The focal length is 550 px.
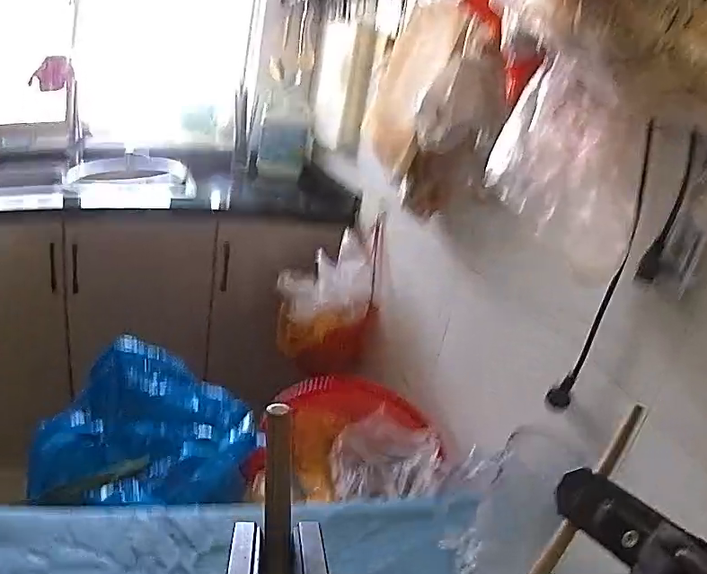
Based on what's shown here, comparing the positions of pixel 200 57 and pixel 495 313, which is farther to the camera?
pixel 200 57

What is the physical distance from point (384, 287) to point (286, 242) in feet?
0.970

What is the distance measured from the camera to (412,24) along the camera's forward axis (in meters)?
1.008

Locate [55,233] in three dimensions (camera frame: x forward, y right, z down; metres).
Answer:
(1.165, -0.688, -0.152)

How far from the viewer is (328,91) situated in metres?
1.550

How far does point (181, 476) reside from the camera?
0.629m

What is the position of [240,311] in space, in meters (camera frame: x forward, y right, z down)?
(1.410, -0.291, 0.060)

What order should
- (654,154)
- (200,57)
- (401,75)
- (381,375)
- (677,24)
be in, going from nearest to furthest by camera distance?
1. (677,24)
2. (654,154)
3. (401,75)
4. (381,375)
5. (200,57)

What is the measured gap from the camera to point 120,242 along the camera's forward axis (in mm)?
1235

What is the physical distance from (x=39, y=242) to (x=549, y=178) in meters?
1.101

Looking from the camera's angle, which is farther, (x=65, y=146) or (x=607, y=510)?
(x=65, y=146)

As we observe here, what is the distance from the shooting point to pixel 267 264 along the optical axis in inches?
54.66

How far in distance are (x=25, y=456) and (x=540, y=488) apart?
4.796ft

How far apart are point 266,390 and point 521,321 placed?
913 millimetres

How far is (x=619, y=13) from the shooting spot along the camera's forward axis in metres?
0.403

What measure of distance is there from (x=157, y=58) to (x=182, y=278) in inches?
33.53

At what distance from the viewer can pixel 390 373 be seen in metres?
1.192

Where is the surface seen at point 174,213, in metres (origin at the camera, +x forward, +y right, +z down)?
(1.257, -0.415, -0.184)

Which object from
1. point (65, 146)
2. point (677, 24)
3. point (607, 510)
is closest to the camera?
point (607, 510)

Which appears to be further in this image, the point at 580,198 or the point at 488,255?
the point at 488,255

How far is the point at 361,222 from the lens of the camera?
138.5 centimetres

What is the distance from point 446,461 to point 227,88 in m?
1.414

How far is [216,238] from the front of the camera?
51.88 inches
